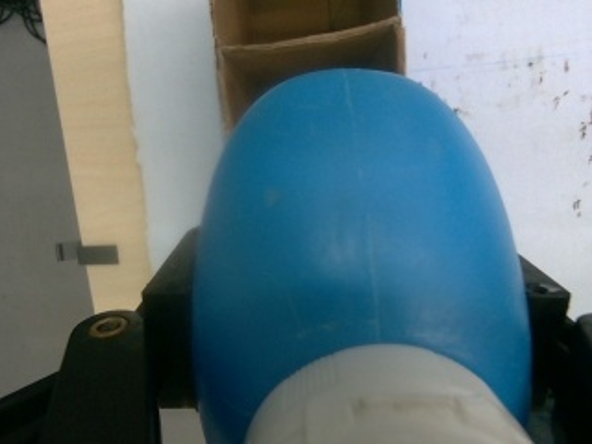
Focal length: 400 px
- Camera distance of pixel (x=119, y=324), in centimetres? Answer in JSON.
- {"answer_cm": 7.0}
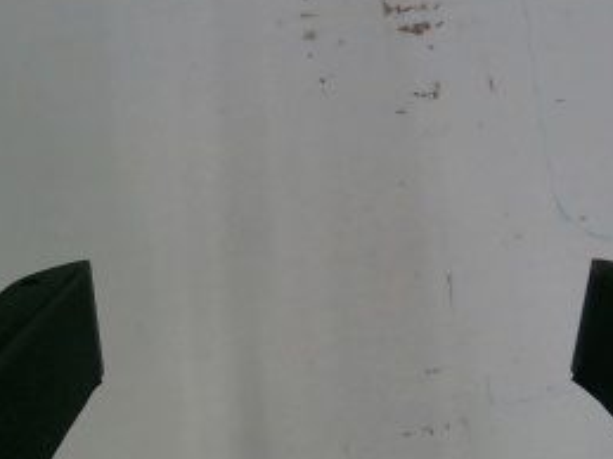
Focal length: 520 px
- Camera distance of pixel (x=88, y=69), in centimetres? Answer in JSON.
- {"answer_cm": 23.1}
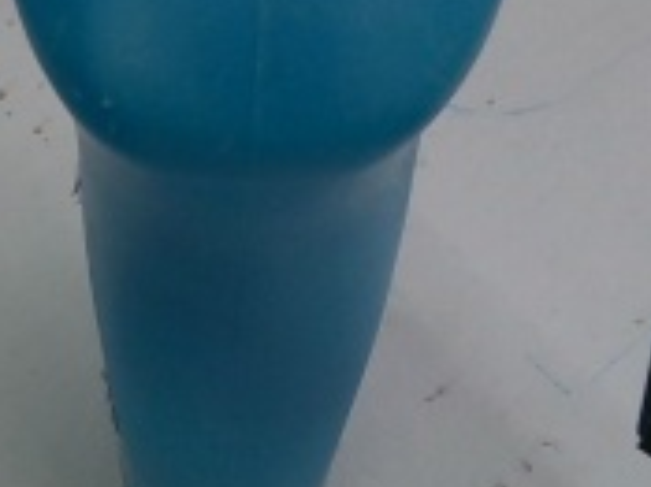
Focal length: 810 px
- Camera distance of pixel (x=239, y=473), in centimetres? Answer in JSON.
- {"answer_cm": 13.2}
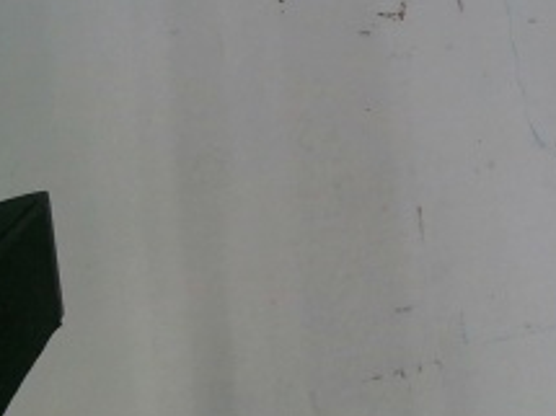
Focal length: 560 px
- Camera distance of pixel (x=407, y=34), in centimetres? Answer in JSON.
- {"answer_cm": 26.0}
